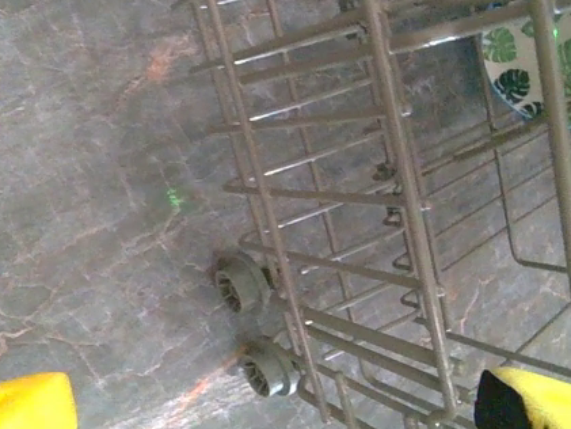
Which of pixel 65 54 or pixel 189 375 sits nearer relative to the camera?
pixel 65 54

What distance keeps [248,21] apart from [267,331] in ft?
0.61

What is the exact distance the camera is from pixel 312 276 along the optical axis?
1.134 feet

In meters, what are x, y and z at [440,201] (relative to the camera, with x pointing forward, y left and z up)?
(0.412, -0.118, 0.010)

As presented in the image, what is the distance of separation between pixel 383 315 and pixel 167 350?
0.16m

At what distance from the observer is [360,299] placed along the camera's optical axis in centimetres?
36.1

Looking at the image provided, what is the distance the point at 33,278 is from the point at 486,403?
0.718 feet

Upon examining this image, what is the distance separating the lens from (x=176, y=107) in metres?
0.28

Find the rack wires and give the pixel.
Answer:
(368, 144)

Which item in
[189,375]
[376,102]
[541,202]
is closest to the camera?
[189,375]

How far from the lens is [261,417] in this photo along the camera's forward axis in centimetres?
32.8

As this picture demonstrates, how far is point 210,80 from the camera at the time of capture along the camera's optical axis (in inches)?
11.62

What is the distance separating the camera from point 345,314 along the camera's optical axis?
1.191 feet

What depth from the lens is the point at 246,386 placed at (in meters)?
0.32

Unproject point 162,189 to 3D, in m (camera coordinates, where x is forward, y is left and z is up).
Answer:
(0.282, 0.066, 0.013)

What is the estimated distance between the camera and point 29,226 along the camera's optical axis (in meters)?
0.25

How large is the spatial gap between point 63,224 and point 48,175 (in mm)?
24

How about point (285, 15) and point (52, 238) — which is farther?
point (285, 15)
